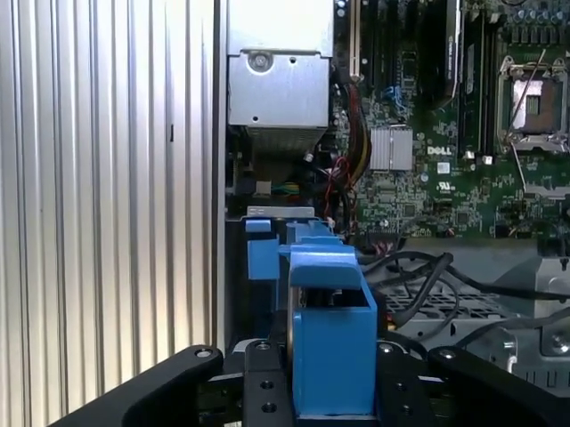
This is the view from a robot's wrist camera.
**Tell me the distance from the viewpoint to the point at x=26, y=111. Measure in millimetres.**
367 millimetres from the camera.

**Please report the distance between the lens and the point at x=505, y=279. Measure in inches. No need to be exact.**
That's 13 inches.

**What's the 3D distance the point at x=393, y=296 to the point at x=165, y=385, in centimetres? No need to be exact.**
They're about 32 centimetres apart.

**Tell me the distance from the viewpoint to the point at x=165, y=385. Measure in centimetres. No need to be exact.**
Close to 9 centimetres.

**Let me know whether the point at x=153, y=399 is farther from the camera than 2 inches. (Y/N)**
Y

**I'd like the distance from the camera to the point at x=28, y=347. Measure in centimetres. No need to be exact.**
I'd estimate 38 centimetres.

